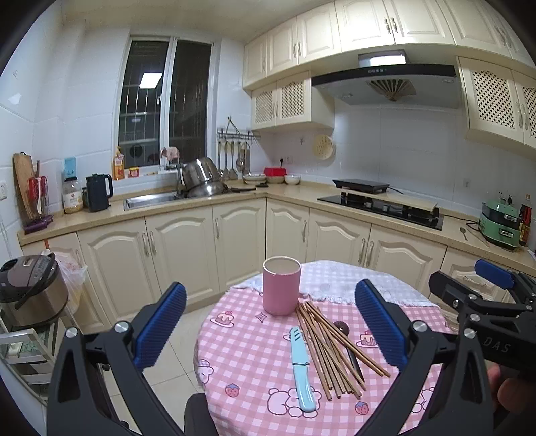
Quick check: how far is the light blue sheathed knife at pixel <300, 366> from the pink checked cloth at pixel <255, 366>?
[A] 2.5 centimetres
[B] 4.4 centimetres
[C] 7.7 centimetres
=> [C]
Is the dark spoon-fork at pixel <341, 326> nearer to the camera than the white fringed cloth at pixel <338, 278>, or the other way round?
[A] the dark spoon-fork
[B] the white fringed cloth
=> [A]
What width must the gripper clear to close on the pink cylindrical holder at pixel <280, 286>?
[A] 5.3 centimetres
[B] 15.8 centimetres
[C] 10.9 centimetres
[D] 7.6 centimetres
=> [D]
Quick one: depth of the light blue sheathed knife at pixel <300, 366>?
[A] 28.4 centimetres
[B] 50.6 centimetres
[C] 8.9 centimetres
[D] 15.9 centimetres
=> [A]
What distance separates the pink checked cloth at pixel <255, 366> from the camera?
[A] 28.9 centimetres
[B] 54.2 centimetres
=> [A]
